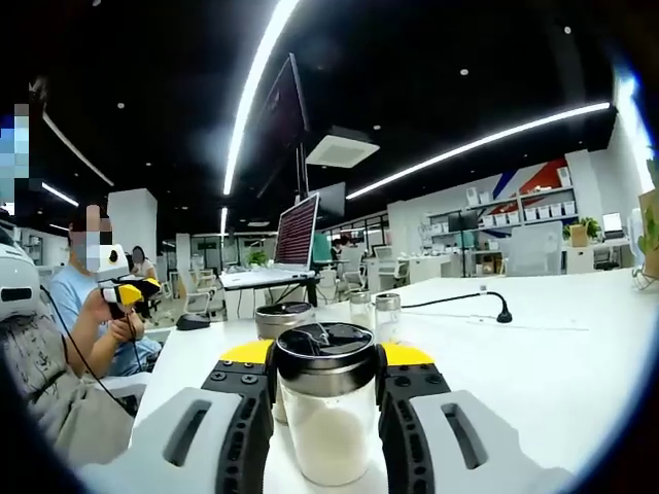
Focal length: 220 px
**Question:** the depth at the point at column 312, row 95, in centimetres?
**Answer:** I'd say 209.7 centimetres.

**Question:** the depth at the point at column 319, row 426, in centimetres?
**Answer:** I'd say 8.3 centimetres.

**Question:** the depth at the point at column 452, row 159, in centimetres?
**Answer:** I'd say 359.7 centimetres.

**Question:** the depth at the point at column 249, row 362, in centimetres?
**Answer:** I'd say 7.8 centimetres.

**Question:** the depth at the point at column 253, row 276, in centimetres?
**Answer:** I'd say 65.5 centimetres.

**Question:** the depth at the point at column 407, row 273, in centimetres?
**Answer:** I'd say 350.7 centimetres.

